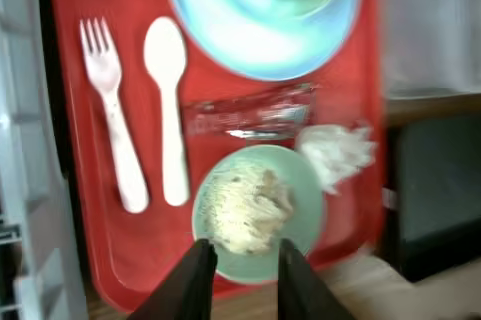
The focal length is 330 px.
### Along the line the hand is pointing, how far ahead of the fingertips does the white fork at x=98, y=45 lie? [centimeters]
19.3 centimeters.

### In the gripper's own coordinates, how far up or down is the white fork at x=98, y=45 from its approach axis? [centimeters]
Up: 2.7 centimeters.

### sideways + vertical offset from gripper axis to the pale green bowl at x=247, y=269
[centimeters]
Right: 0.1 centimeters, down: 15.6 centimeters.

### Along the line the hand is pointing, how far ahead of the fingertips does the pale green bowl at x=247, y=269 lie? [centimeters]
13.7 centimeters.

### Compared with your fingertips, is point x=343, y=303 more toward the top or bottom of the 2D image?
Bottom.

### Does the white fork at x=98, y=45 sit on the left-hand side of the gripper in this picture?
Yes.

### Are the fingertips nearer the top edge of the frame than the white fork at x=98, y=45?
No.

